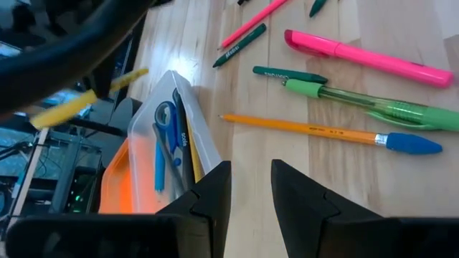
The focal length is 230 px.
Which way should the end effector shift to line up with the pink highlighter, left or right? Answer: Right for the pink highlighter.
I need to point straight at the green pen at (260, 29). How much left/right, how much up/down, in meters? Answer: Correction is 0.023 metres to the right and 0.074 metres up.
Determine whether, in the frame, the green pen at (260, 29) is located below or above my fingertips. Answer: The green pen at (260, 29) appears above the fingertips in the frame.
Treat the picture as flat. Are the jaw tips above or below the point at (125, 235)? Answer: The jaw tips appear above the point at (125, 235) in the picture.
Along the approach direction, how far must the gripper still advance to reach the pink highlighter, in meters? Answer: About 0.113 metres along the axis.
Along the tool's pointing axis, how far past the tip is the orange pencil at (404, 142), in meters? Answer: Looks like 0.026 metres.
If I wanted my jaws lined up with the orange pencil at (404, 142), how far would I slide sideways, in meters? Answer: Maybe 0.090 metres to the right.
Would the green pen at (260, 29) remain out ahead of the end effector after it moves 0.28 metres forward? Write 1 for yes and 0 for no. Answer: 0
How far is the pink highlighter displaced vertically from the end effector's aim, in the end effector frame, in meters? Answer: The pink highlighter is 0.057 metres up.
